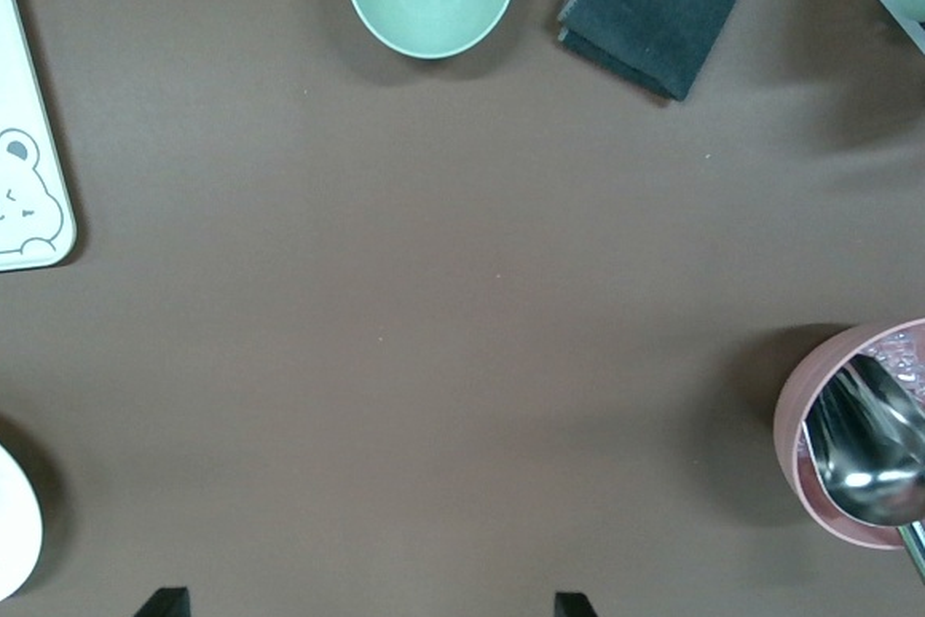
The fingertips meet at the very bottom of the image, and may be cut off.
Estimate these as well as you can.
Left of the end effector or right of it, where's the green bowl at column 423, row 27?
Pretty sure it's right.
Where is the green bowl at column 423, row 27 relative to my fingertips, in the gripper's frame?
Move the gripper 18 millimetres to the right, 291 millimetres up and 335 millimetres forward.
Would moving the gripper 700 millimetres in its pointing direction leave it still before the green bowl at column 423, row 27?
no
